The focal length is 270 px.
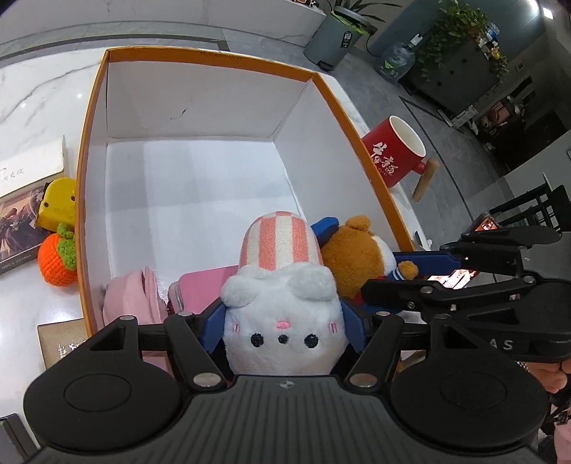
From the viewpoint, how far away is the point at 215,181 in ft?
0.850

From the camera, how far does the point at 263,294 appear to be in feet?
0.379

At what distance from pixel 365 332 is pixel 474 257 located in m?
0.122

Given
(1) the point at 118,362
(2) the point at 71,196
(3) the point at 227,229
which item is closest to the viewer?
(1) the point at 118,362

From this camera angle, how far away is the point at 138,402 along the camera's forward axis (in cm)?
4.9

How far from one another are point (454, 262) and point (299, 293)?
0.406 feet

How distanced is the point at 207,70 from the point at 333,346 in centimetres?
24.0

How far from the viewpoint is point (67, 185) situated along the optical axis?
160 millimetres

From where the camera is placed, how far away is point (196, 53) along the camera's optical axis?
17.3cm

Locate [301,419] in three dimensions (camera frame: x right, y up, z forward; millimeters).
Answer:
(3, -38, 50)

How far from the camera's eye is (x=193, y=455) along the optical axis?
3.8 cm

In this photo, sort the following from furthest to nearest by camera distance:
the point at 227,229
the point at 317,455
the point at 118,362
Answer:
the point at 227,229 → the point at 118,362 → the point at 317,455

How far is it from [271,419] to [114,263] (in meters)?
0.193

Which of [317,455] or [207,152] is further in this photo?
[207,152]

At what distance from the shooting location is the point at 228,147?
0.283m

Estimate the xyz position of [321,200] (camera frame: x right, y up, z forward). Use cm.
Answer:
(3.5, 4.8, 26.7)

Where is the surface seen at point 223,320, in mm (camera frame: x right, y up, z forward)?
(-30, -34, 117)

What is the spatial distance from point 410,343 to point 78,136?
1.075ft

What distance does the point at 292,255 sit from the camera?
13.1 centimetres

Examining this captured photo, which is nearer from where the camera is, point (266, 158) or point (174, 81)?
point (174, 81)

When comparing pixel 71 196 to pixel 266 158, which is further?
pixel 266 158

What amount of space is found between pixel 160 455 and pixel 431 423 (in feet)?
0.191

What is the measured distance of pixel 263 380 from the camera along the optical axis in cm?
6.4
